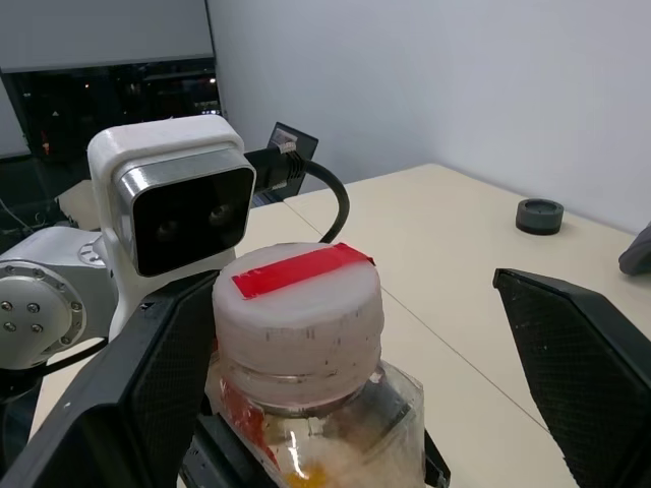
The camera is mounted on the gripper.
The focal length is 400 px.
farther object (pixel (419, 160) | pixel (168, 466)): pixel (419, 160)
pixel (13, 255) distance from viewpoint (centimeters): 19
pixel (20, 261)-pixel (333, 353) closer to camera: pixel (333, 353)
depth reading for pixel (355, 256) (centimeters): 10
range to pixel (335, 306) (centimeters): 8
